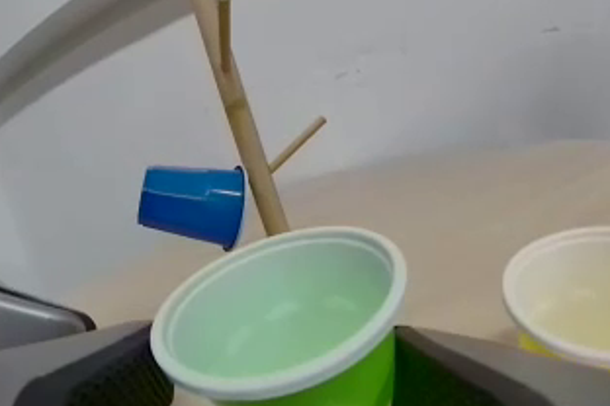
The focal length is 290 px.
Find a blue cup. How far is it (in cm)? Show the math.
Position in the image: (194, 202)
Edges: (141, 192), (243, 209)
Size in pixels = √((243 − 141)² + (209 − 192)²) = 103 px
Physical size ≈ 7.6 cm
Depth = focal length × physical size / size in pixels = 290 × 7.6 / 103 = 21.4 cm
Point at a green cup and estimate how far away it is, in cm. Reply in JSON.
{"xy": [282, 330], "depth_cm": 11.2}
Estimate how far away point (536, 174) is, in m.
0.333
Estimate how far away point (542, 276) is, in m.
0.092
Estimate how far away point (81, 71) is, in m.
0.894
